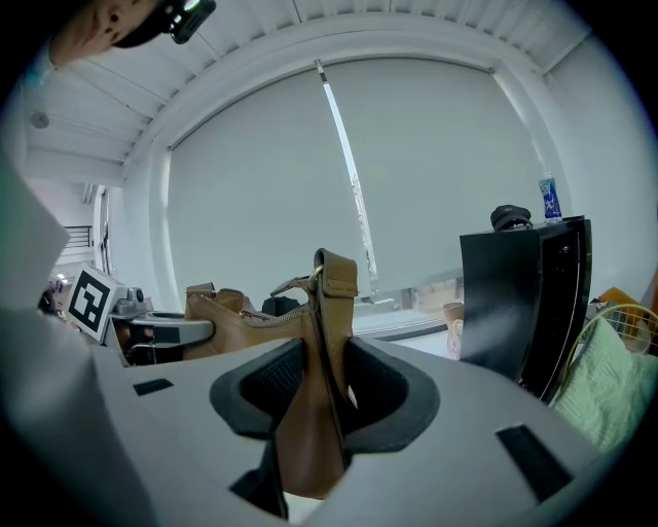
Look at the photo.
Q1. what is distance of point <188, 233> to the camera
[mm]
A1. 1057 millimetres

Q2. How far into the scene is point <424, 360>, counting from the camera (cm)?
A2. 6.2 centimetres

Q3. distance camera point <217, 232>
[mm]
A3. 1006 millimetres

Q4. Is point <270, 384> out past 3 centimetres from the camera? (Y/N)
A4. Y

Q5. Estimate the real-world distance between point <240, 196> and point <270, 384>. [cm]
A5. 117.6 centimetres

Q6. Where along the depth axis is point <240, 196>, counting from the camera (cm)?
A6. 95.0 centimetres

